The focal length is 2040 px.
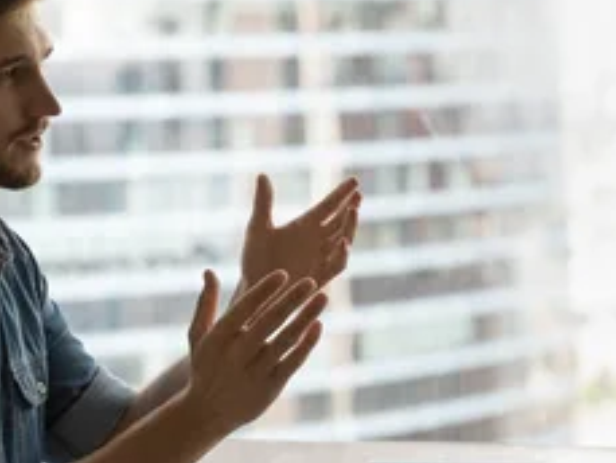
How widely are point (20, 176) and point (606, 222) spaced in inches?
44.3

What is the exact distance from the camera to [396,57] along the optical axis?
3184mm

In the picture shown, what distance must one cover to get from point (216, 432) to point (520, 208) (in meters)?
1.25

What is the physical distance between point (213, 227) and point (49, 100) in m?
0.86

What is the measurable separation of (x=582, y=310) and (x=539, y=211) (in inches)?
6.8

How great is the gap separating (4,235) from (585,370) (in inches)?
42.8

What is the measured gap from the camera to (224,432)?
204cm

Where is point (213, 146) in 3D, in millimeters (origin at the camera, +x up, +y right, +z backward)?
(133, -147, -3226)

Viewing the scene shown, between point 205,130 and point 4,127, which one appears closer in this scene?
point 4,127

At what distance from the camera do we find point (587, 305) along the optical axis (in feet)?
10.5

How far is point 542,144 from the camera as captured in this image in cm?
317

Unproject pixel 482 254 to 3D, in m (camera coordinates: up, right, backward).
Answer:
(-0.04, 0.27, -3.20)

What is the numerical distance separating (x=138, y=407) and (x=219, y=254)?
2.05 ft

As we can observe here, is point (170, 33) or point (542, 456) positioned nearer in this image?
point (542, 456)

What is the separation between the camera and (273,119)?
127 inches

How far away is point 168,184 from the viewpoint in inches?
127

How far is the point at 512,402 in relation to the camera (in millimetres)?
3229

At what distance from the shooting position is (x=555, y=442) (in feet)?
10.6

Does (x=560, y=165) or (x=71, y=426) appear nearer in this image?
(x=71, y=426)

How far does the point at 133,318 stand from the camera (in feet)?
10.8

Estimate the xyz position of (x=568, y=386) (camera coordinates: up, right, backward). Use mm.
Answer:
(-245, 413, -3211)
